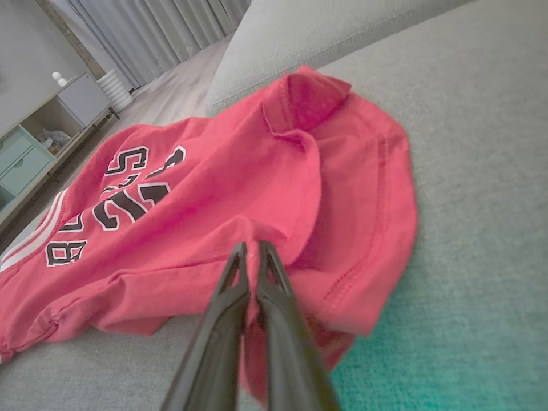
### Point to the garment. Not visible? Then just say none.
205,188

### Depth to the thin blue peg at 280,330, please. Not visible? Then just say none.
none

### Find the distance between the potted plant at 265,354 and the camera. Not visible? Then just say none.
none

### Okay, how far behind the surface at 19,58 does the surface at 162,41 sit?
101 centimetres

